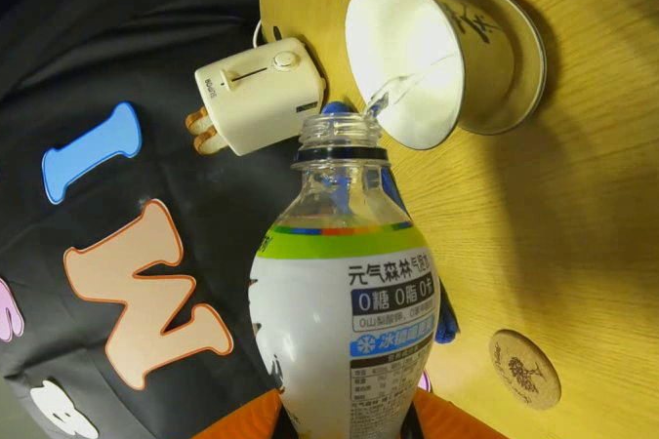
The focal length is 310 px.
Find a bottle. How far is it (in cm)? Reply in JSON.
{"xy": [341, 278], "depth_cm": 7.1}
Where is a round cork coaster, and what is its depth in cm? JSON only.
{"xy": [528, 358], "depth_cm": 20.3}
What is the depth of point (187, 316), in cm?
52.3
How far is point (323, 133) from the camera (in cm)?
8.2
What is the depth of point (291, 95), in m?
0.336
